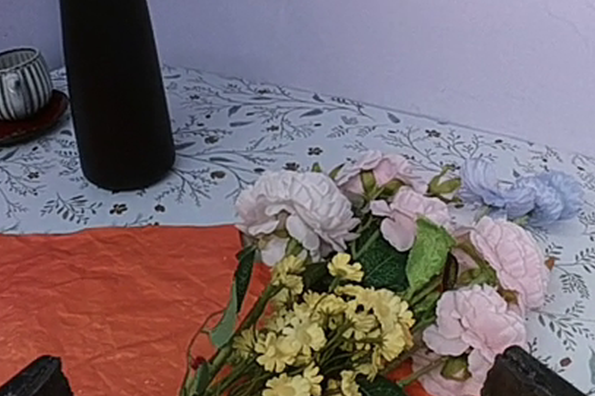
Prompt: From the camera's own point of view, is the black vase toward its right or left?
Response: left

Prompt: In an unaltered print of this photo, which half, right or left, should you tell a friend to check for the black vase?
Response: left

